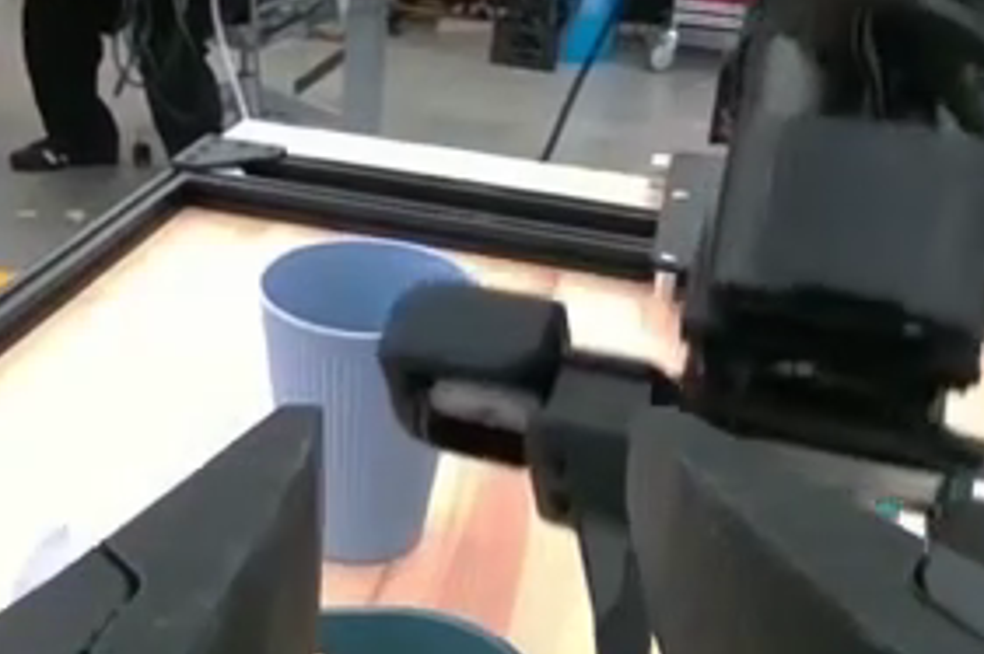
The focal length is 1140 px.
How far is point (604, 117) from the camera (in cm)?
365.2
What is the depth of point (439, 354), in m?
0.256
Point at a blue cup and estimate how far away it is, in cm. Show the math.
Location: (337, 288)
Opposite edges: (365, 243), (365, 561)
Apparent size = 561 - 243 = 318 px
Real size ~ 12.2 cm
Distance from the camera = focal length * real size / apparent size = 1140 * 12.2 / 318 = 43.7 cm
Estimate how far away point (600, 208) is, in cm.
73.5
